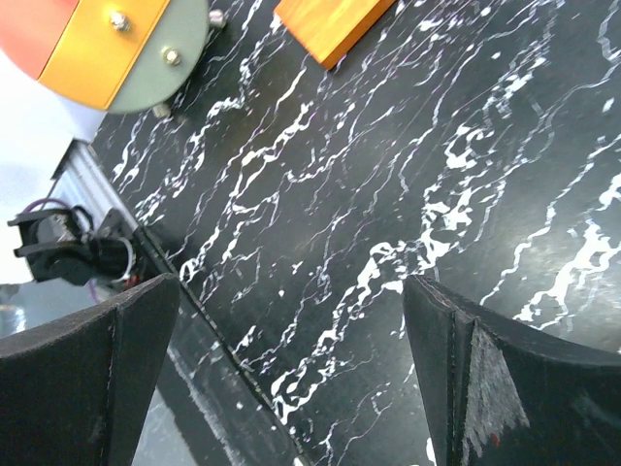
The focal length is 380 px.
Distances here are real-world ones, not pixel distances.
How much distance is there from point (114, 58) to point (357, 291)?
0.404m

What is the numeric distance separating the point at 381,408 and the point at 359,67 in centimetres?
35.2

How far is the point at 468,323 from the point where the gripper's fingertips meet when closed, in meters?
0.073

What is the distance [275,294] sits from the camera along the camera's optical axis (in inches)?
16.96

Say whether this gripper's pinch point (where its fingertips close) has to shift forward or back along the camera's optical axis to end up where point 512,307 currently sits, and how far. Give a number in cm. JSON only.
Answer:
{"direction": "forward", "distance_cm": 15.9}

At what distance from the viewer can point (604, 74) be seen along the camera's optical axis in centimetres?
30.1

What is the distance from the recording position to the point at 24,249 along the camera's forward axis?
427 millimetres

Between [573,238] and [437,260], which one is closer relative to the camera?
[573,238]

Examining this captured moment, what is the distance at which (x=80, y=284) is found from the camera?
0.500 meters

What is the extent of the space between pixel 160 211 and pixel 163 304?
466 millimetres

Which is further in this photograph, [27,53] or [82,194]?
[82,194]

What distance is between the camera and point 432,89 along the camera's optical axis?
0.373m

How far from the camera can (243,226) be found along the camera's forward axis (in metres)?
0.471

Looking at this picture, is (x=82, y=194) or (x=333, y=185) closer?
(x=333, y=185)

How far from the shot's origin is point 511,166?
12.81 inches

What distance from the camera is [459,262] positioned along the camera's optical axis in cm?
33.5

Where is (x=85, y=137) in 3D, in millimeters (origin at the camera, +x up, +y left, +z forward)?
(186, 422, 708)

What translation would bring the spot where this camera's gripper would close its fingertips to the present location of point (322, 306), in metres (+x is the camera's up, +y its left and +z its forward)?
(-0.056, -0.020, 0.248)

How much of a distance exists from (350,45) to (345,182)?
0.157 meters

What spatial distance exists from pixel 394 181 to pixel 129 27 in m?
0.362

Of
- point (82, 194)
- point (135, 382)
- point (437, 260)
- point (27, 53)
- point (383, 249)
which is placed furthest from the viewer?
point (82, 194)

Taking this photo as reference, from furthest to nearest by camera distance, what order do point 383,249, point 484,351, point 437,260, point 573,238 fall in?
point 383,249 → point 437,260 → point 573,238 → point 484,351

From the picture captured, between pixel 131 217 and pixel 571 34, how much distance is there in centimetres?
58.8

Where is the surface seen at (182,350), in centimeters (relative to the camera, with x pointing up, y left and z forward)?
(-14.8, 16.6, 49.2)

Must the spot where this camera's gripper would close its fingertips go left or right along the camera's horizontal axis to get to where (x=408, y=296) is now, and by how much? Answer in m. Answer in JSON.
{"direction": "right", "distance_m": 0.044}

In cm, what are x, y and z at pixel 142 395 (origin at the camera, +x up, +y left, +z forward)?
(-4.7, 5.0, 11.3)

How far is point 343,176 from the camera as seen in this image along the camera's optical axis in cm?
40.9
